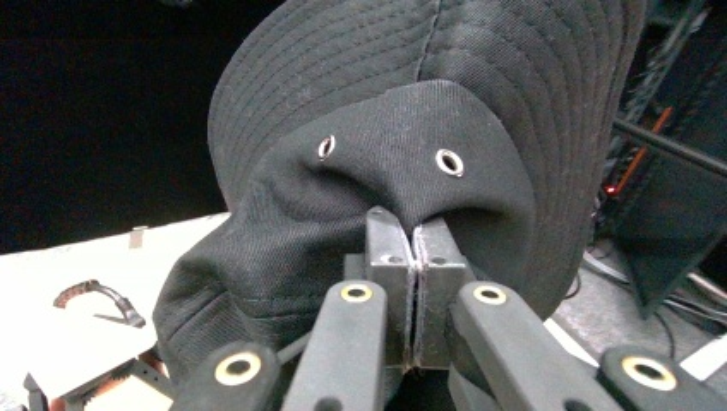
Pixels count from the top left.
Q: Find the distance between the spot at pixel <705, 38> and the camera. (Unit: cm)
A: 133.0
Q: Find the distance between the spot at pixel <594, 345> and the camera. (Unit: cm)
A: 132.9
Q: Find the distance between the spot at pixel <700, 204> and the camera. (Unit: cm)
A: 118.9
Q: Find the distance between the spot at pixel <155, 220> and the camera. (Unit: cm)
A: 124.5
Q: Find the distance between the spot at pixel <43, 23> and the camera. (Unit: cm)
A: 83.4
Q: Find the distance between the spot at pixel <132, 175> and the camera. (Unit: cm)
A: 112.8
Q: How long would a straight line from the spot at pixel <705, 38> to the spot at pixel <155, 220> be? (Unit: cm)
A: 203.1
